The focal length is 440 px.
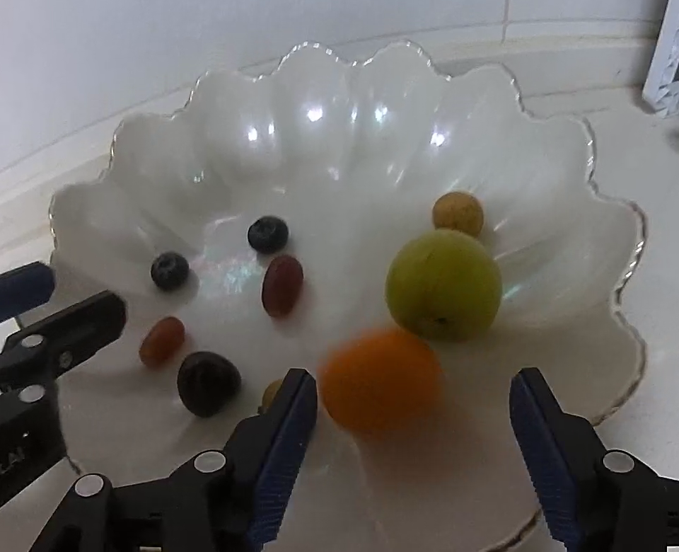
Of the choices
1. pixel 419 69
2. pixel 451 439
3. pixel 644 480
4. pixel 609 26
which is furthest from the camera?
pixel 609 26

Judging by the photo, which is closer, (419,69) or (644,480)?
(644,480)

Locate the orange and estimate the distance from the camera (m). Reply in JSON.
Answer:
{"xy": [382, 380], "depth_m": 0.147}

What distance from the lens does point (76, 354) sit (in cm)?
12.4

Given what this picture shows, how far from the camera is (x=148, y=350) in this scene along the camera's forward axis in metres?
0.198

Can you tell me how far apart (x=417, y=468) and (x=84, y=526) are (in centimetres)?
12.1

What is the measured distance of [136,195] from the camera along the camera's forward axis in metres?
0.241

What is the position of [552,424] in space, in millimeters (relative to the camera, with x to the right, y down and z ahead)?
(45, 33, 83)

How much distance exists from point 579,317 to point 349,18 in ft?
0.762

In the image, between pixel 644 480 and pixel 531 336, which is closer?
pixel 644 480

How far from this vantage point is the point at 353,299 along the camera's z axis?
0.214 metres

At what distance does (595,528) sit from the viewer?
2.25 inches

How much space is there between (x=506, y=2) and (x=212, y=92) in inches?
8.46

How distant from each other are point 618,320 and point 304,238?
167 mm

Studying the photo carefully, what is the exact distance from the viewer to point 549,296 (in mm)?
165

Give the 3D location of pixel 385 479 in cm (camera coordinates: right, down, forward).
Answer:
(1.5, 7.7, 15.1)

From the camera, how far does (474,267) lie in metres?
0.162

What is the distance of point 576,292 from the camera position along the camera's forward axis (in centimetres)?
15.2

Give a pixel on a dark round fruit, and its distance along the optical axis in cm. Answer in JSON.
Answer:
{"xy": [207, 382], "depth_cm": 17.8}
